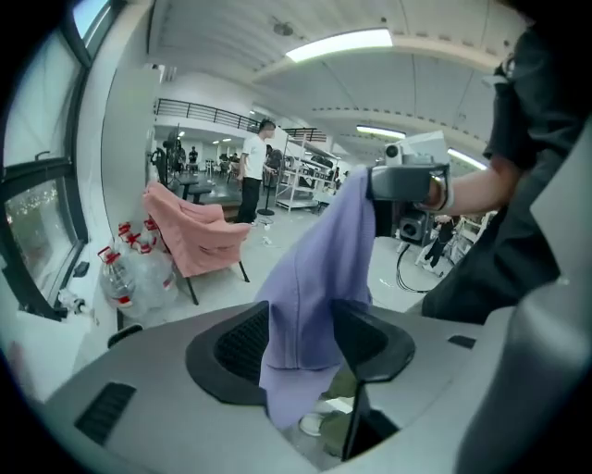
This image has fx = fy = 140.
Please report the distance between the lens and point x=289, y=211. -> about 3.636 metres
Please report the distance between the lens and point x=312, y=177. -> about 3.804 metres
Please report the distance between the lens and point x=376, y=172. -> about 0.096 metres
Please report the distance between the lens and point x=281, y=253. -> about 1.874 metres
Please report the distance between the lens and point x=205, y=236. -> about 0.771 metres
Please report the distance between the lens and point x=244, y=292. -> about 1.150 metres
